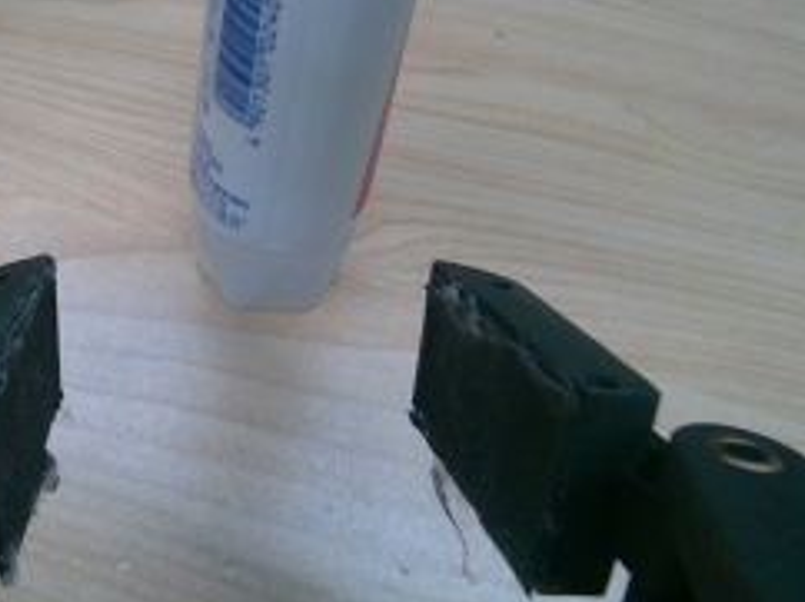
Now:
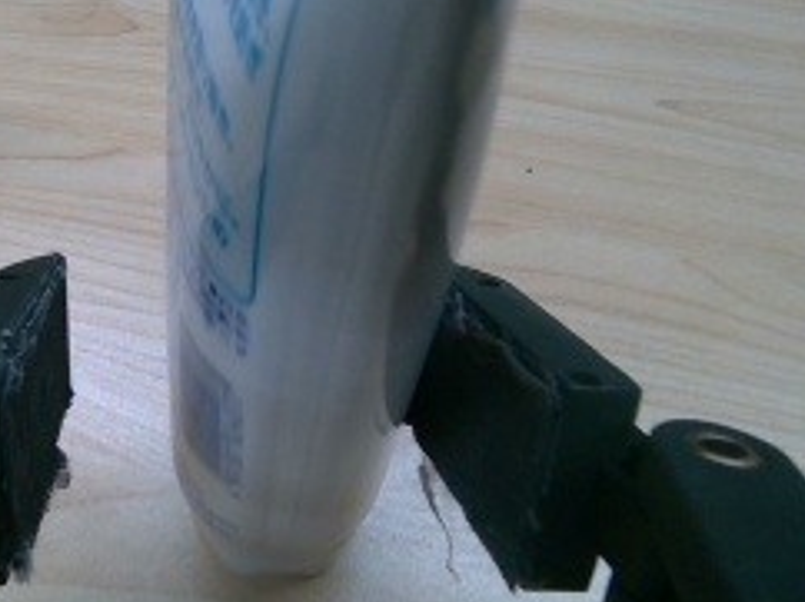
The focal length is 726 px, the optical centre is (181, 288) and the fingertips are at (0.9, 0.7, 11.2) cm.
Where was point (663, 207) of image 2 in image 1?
[612, 68]
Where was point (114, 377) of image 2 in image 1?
[128, 164]
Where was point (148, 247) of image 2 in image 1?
[160, 72]
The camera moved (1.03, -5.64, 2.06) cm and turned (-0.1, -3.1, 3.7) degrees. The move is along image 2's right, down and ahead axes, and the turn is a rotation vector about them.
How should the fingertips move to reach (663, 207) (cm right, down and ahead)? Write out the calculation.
Match in image 1: (612, 68)
Lens distortion: small
With the camera's turn undone = (612, 68) rotated by (0.1, 3.1, -3.7) degrees = (651, 29)
Shift in y = 29 - 207 = -178 px
Pixels from centre = 29 - 288 = -259 px
Depth = (focal length × move down - pixels from centre × move ahead) / shift = (726 × (-5.64) - (-259) × 2.06) / (-178) = (-4094.64 - (-533.54)) / (-178) = -3561.1 / (-178) = 20.0 cm
Right of the camera = (x - centre x) × depth / focal length = (663 - 181) × 20.0 / 726 = 13.3 cm
Down from the camera = (y - centre y) × depth / focal length = (207 - 288) × 20.0 / 726 = -2.2 cm
Offset = (right, down, depth) - fingertips = (13.3, -2.2, 20.0) - (0.9, 0.7, 11.2) = (12.4, -2.9, 8.8) cm
Between the fingers? no
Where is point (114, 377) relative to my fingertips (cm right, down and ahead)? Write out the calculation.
Match in image 1: (128, 164)
Lens distortion: small
With the camera's turn undone = (128, 164) rotated by (0.1, 3.1, -3.7) degrees = (159, 165)
Shift in y = 165 - 377 = -212 px
Pixels from centre = 165 - 288 = -123 px
Depth = (focal length × move down - pixels from centre × move ahead) / shift = (726 × (-5.64) - (-123) × 2.06) / (-212) = (-4094.64 - (-253.38)) / (-212) = -3841.26 / (-212) = 18.1 cm
Right of the camera = (x - centre x) × depth / focal length = (114 - 181) × 18.1 / 726 = -1.7 cm
Down from the camera = (y - centre y) × depth / focal length = (377 - 288) × 18.1 / 726 = 2.2 cm
Offset = (right, down, depth) - fingertips = (-1.7, 2.2, 18.1) - (0.9, 0.7, 11.2) = (-2.6, 1.5, 6.9) cm
Between the fingers? no
